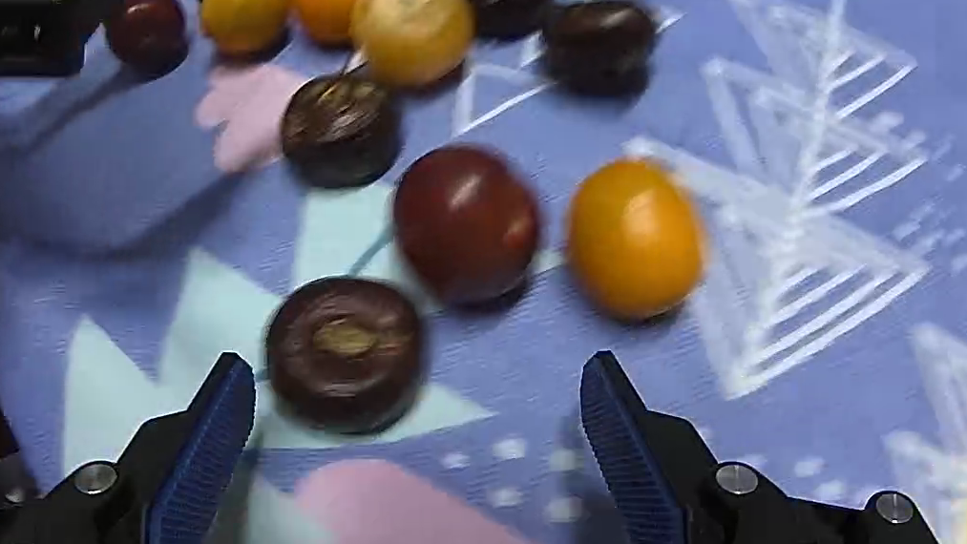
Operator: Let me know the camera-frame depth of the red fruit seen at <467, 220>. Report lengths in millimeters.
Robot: About 135 millimeters.
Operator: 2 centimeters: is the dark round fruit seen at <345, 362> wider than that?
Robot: Yep.
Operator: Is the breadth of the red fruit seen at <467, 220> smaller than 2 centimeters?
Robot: Nope.
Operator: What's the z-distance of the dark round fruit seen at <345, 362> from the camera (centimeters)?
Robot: About 13.2 centimeters.
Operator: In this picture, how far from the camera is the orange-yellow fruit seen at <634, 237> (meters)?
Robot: About 0.131 meters.
